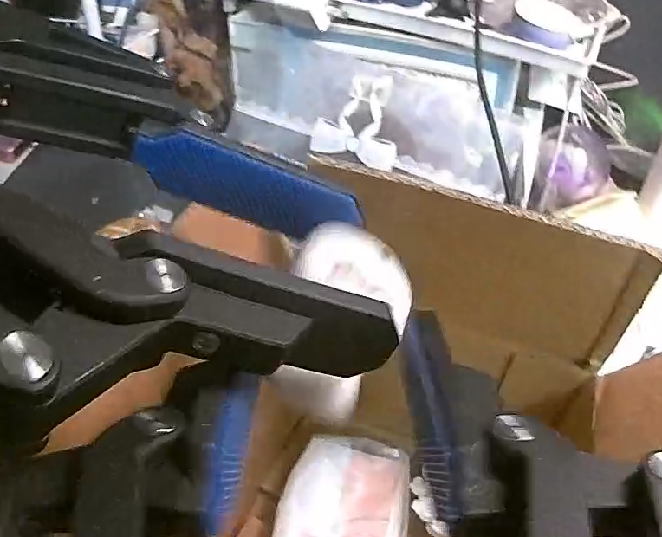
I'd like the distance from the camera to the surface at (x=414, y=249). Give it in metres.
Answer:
0.193
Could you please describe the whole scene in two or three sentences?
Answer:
Black mechanical grippers with blue ribbed pads reach over an open brown cardboard box, and a rounded white object is held between the pads of one of them. Another pale, shiny item with a pinkish area lies lower down, by the box. Behind the box are a clear plastic container, a white bow-like decoration, cables and other clutter.
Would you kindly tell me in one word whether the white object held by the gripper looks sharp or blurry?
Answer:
Blurry
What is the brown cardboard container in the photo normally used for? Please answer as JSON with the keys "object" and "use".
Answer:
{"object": "cardboard box", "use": "storing, packing or shipping items"}
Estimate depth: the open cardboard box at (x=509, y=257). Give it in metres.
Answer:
0.176
